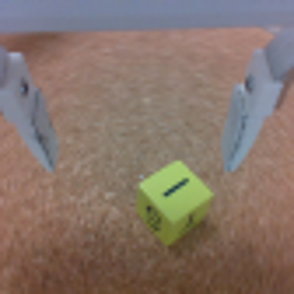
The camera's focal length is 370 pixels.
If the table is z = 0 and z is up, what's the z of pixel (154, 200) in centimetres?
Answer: 3.7 cm
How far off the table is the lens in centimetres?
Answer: 23.2 cm
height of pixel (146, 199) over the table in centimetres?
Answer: 3.1 cm
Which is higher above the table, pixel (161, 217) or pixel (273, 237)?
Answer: Pixel (161, 217)
